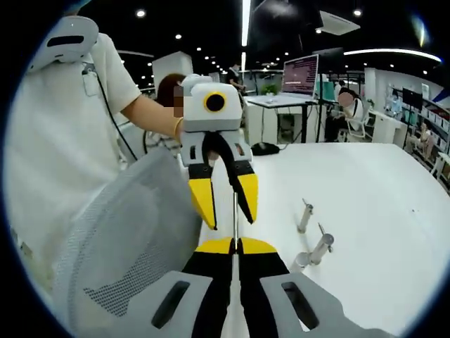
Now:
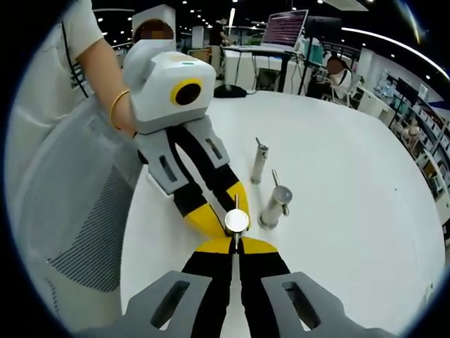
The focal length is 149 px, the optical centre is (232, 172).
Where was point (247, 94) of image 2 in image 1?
[280, 149]
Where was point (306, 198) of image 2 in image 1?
[340, 238]
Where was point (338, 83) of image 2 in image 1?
[352, 115]
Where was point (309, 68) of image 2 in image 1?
[323, 106]
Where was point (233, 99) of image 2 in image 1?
[268, 156]
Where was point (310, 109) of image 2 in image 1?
[334, 156]
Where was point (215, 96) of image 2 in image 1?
[253, 154]
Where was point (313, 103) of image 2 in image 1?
[335, 148]
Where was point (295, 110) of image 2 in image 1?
[322, 160]
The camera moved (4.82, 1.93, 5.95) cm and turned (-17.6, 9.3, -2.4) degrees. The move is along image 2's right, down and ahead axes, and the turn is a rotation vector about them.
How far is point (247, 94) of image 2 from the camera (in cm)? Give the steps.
Same point in image 1: (280, 149)
Lens distortion: too large to triangulate
Depth ≈ 45.9 cm
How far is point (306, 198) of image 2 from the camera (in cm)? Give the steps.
Same point in image 1: (340, 238)
Lens distortion: too large to triangulate
Depth ≈ 20.3 cm
